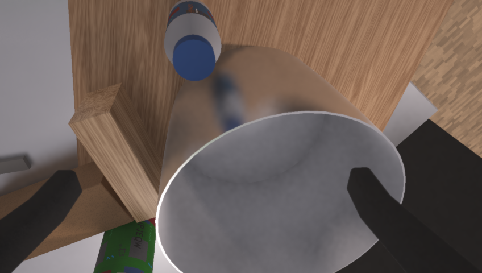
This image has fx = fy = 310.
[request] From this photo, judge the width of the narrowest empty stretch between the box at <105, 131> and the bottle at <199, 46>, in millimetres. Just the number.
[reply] 78
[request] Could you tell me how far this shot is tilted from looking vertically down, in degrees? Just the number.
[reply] 34
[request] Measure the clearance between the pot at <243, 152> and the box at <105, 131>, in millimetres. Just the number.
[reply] 21
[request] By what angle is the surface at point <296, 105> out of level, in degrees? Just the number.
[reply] 90
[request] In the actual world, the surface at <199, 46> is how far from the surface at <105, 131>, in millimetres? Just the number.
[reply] 139
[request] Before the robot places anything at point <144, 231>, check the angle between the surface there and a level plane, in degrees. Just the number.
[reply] 90
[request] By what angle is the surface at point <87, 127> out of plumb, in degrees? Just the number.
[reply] 90
